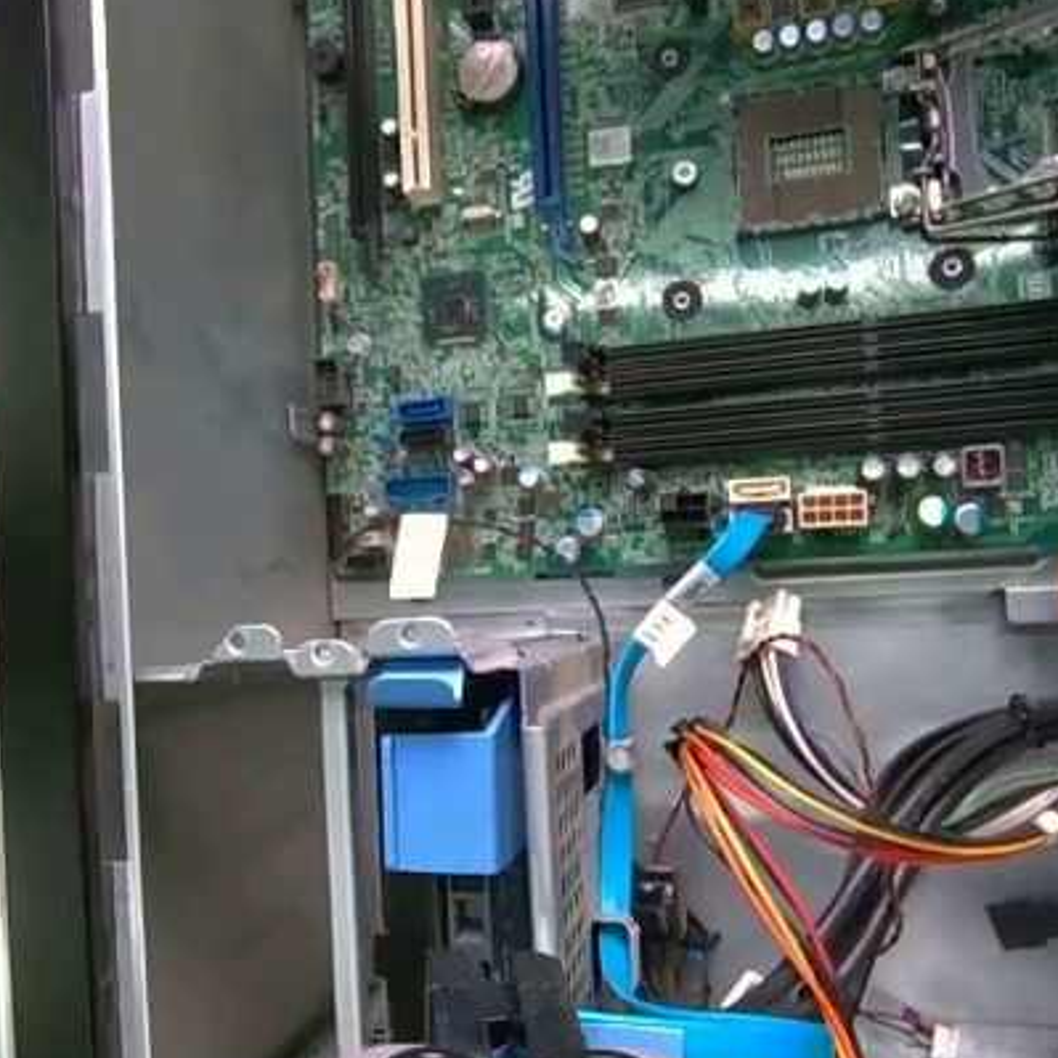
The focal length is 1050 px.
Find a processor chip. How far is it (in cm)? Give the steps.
Position in the image: (812, 168)
Edge pixels: (738, 159), (881, 159)
Size in pixels = 881 − 738 = 143 px
Physical size ≈ 4.0 cm
Depth = focal length × physical size ÷ size in pixels = 1050 × 4.0 ÷ 143 = 29.4 cm
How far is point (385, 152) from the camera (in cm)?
34.2
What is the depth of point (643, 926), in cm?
29.7
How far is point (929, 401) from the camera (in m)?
0.293
